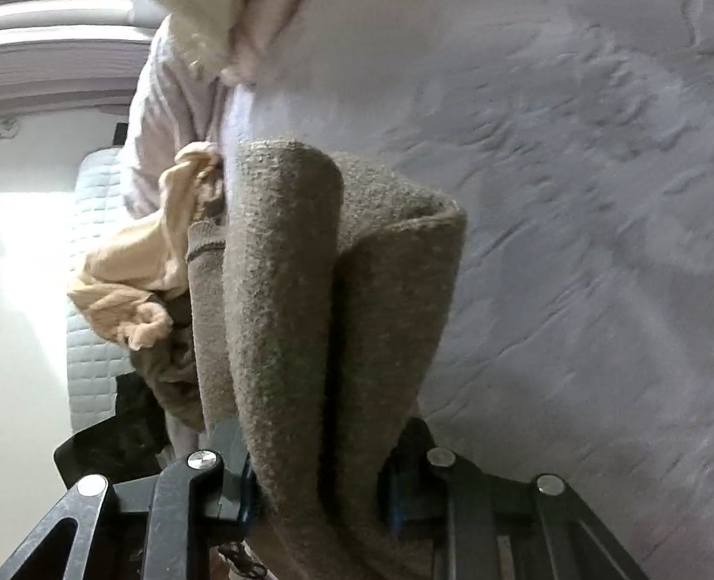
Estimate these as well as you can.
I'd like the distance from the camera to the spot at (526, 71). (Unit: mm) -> about 147 mm
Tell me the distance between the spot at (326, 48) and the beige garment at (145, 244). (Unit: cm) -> about 64.3 cm
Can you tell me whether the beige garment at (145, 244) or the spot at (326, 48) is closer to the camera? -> the spot at (326, 48)
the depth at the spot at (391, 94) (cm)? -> about 23.7 cm
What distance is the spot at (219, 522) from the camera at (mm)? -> about 68 mm
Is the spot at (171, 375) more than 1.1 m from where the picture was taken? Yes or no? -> no
